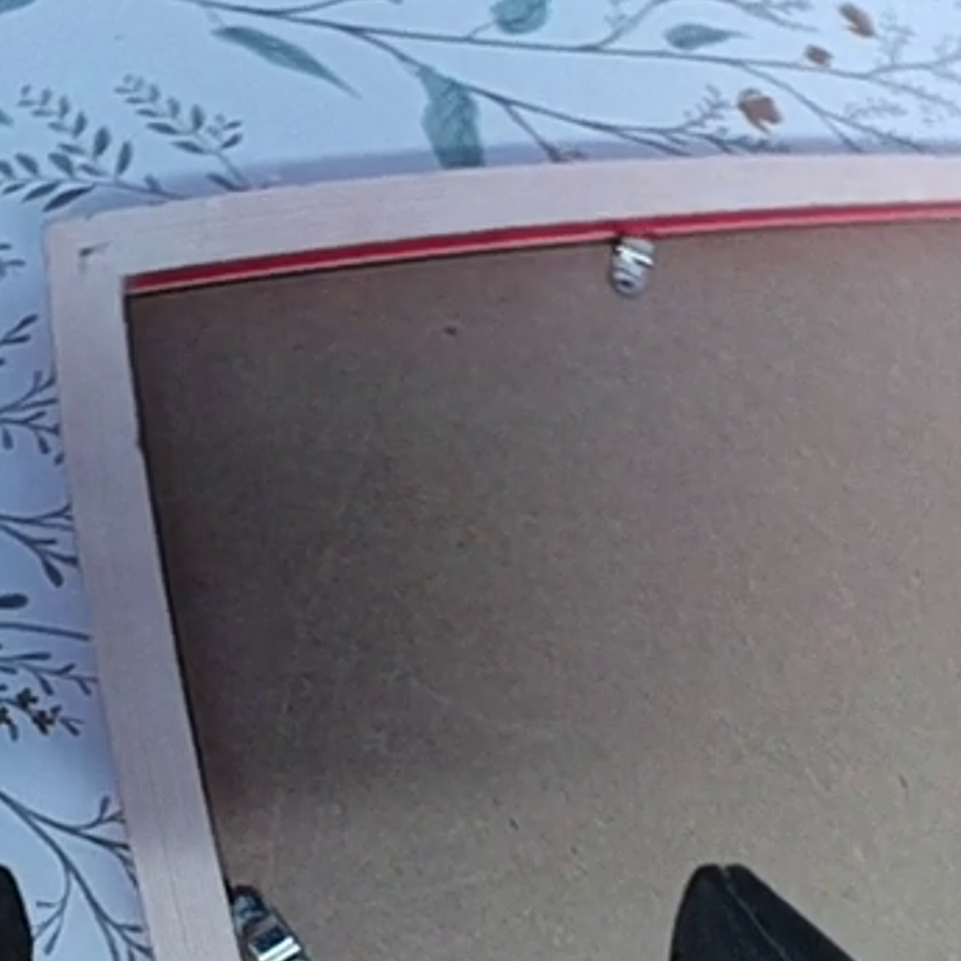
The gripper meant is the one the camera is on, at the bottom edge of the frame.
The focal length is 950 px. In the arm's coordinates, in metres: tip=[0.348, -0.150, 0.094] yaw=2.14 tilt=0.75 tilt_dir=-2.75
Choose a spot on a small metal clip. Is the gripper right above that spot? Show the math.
Small metal clip: at (263, 931)
Spot straight below the gripper: (285, 832)
Error right in the image ~ -0.004 m
Error up in the image ~ -0.021 m
Image right, in the arm's axes = (cos(yaw), sin(yaw)) = (cos(2.14), sin(2.14)) = (-0.539, 0.842)
Image up, in the arm's axes = (-sin(yaw), cos(yaw)) = (-0.842, -0.539)
Move = error right * image right + error up * image up = -0.004 * (-0.539, 0.842) + (-0.021) * (-0.842, -0.539) = (0.020, 0.008) m
New position = tip + move = (0.348, -0.150) + (0.020, 0.008) = (0.368, -0.142) m
Length of the move = sqrt(0.020**2 + 0.008**2) = 0.022 m
Lined up (within 0.02 m)? 0.022 >= 0.02, so no
